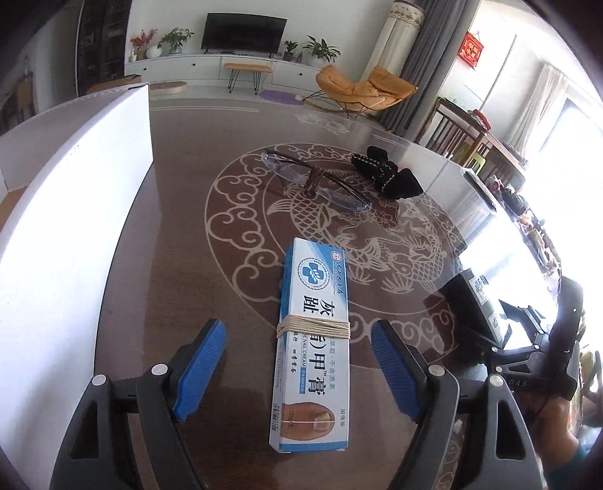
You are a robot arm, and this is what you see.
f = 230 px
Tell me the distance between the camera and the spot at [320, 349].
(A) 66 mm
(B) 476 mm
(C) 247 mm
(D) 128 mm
(D)
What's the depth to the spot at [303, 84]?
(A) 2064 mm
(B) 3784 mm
(A)
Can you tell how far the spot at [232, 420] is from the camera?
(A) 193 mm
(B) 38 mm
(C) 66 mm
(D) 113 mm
(D)
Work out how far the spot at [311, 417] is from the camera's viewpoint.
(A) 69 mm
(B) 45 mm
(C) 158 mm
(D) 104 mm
(D)
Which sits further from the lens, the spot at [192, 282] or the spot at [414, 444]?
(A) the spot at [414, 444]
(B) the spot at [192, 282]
(B)
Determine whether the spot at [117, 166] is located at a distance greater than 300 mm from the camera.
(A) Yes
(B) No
(B)
